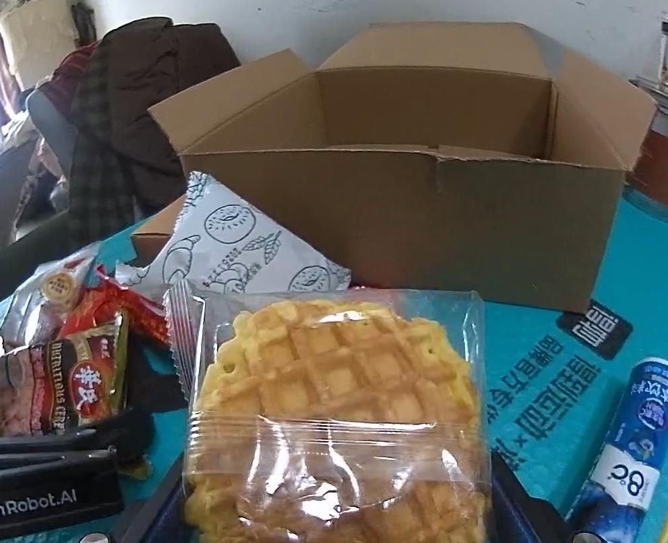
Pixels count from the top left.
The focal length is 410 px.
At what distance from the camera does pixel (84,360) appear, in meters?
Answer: It's 0.166 m away.
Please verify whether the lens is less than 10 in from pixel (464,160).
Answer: Yep.
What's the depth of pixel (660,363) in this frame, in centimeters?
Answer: Estimated at 13.5 cm.
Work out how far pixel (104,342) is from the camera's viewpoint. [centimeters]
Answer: Around 17.4 cm.
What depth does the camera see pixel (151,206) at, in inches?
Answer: I'd say 29.7 in.
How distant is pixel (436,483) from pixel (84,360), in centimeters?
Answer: approx 16.5 cm
